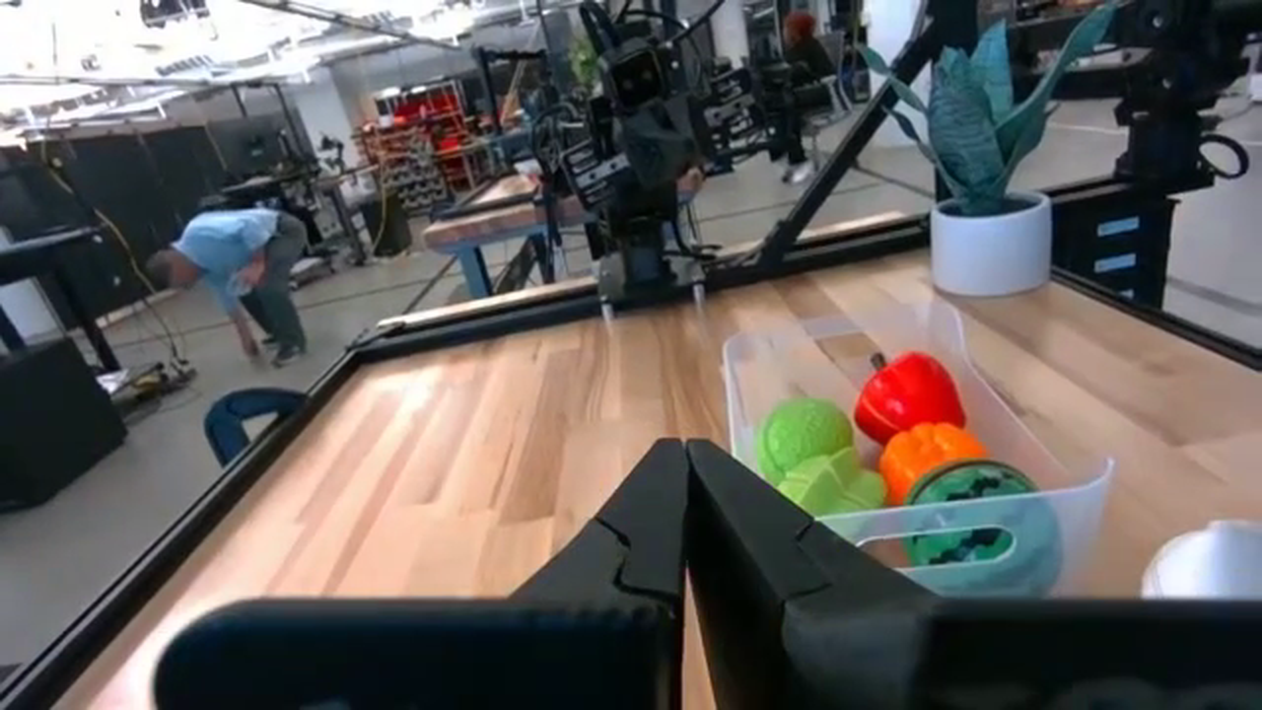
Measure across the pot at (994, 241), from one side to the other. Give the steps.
Physical span: about 7.2 cm
Edges: (990, 213), (990, 294)
Span in pixels = 294 - 213 = 81 px
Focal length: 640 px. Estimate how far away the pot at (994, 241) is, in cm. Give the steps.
Distance = focal length * physical span / span in pixels = 640 * 7.2 / 81 = 56.9 cm
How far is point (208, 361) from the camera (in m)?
3.929
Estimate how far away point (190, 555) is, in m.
0.458
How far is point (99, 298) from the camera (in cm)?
359.2
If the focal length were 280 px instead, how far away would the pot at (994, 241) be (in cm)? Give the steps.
Distance = focal length * physical span / span in pixels = 280 * 7.2 / 81 = 24.9 cm
